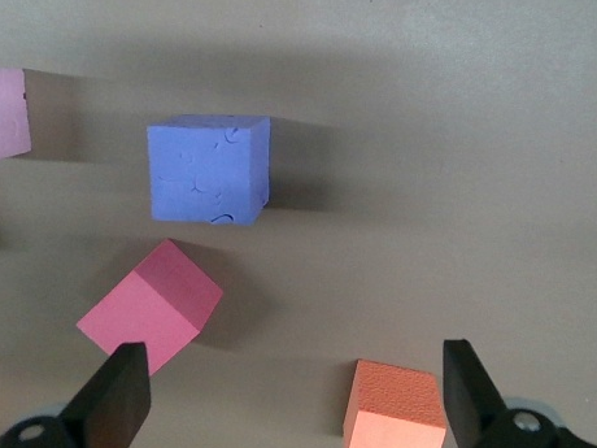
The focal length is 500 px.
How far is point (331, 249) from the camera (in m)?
0.367
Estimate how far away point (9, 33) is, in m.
0.346
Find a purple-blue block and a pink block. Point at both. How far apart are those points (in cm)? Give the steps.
Purple-blue block: at (207, 160), depth ≈ 29.7 cm
Pink block: at (161, 305), depth ≈ 32.0 cm
Difference in the image plane ≈ 9.9 cm
Depth difference = 32.0 - 29.7 = 2.3 cm
Distance = √(difference in the image plane² + depth difference²) = √(9.9² + 2.3²) = 10.2 cm
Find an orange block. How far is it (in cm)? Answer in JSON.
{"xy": [395, 422], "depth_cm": 32.8}
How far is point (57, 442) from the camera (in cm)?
10.0
